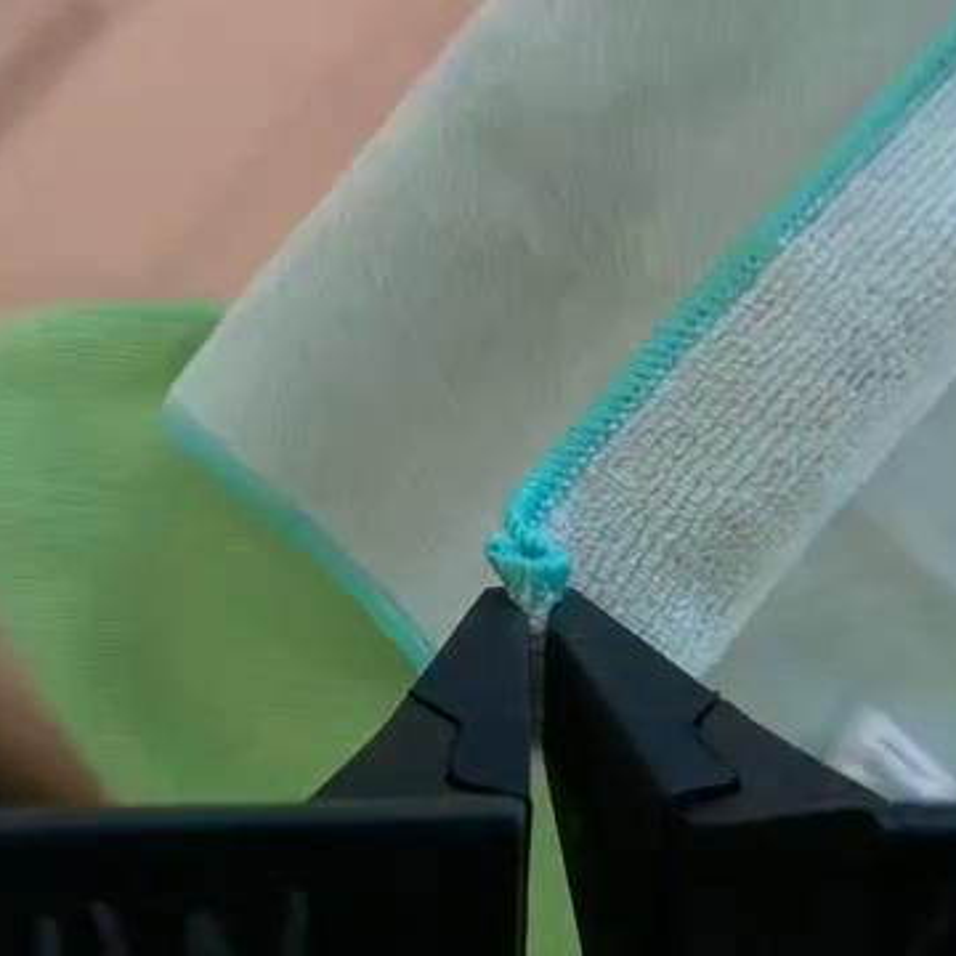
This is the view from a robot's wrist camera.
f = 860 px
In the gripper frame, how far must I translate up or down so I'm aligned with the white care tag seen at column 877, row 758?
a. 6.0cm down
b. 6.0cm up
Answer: a. 6.0cm down
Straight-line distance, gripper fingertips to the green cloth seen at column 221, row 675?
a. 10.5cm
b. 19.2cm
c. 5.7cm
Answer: a. 10.5cm
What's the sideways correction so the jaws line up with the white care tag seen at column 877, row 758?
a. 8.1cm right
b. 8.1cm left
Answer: a. 8.1cm right
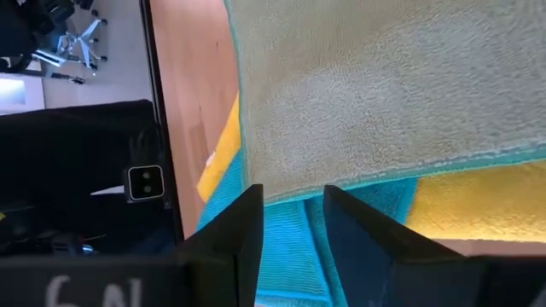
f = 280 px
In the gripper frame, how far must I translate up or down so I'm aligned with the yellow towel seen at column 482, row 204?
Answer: 1.8cm down
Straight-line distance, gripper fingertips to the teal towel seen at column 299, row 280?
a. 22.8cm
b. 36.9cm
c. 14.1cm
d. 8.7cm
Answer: c. 14.1cm
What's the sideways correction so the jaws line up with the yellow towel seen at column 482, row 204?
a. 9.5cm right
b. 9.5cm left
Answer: a. 9.5cm right
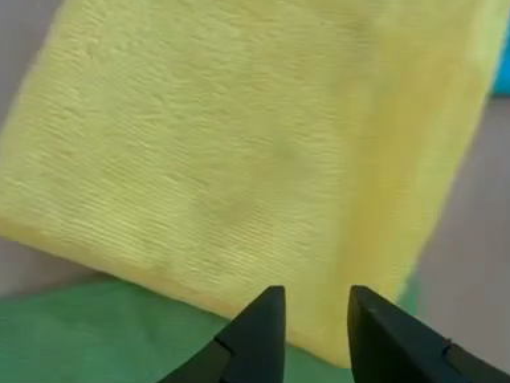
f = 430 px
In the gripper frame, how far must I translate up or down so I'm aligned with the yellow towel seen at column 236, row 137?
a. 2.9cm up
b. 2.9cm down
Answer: a. 2.9cm up
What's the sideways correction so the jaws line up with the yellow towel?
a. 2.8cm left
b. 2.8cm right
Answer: a. 2.8cm left
